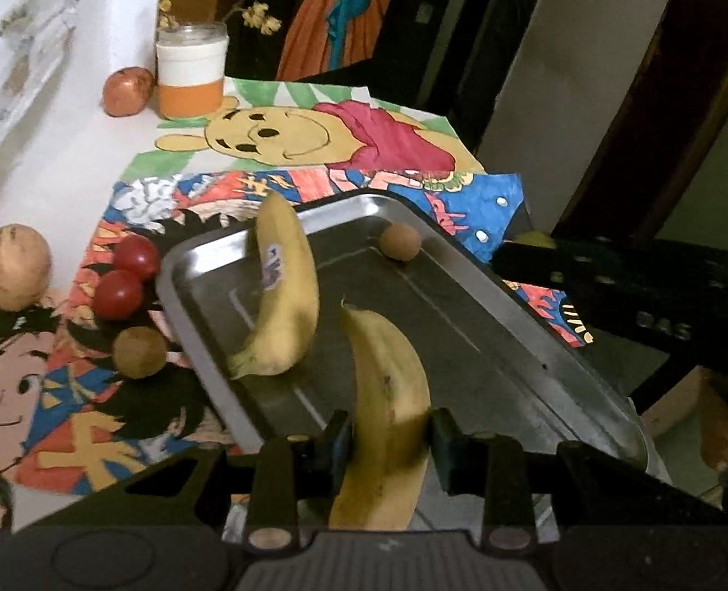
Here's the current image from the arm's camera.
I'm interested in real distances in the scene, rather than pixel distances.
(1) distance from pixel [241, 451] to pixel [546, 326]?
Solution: About 0.205 m, straight-line.
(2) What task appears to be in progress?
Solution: Picking or placing a banana
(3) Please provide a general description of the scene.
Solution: A black gripper is positioned over a table covered with colourful cartoon drawings. A metal tray holds yellow and brown produce, while other round items lie beside it on the table. A glass container with white and orange layers stands toward the back.
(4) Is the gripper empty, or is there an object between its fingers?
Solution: An object is between its fingers
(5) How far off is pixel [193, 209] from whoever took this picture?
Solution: Its depth is about 0.298 m.
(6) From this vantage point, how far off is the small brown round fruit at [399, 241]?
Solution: Approximately 0.284 m.
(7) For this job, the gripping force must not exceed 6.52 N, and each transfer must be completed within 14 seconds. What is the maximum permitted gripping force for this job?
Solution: 6.52 N
